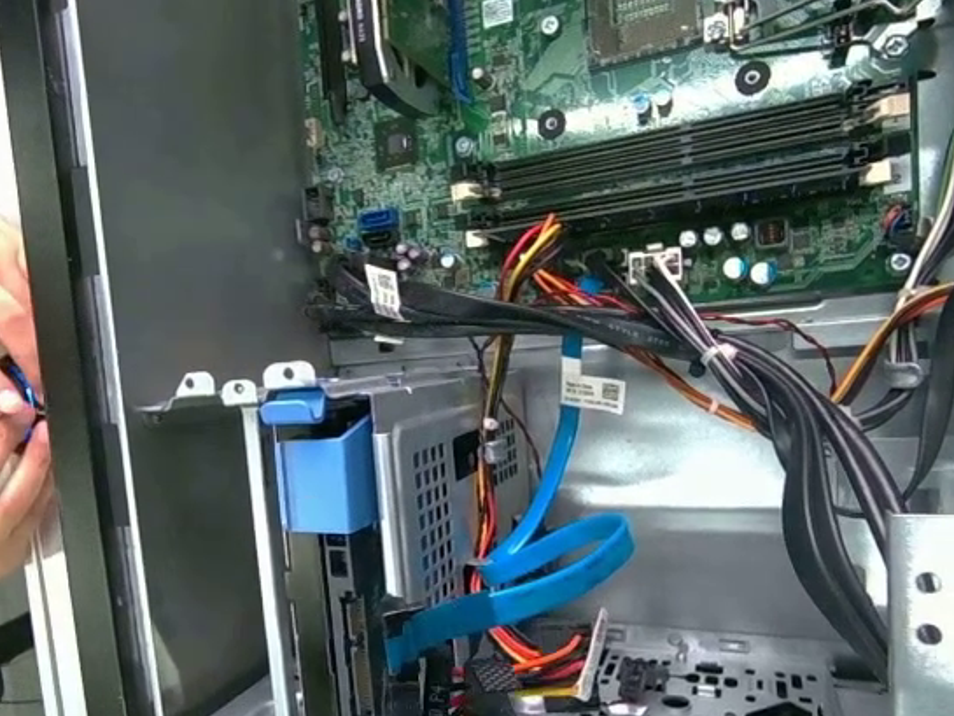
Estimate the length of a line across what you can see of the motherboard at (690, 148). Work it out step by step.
Actual size ≈ 24.2 cm
Opposite edges: (310, 148), (914, 148)
Size in pixels = 914 - 310 = 604 px
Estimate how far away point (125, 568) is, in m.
0.213
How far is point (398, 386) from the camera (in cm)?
21.3
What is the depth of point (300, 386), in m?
0.189
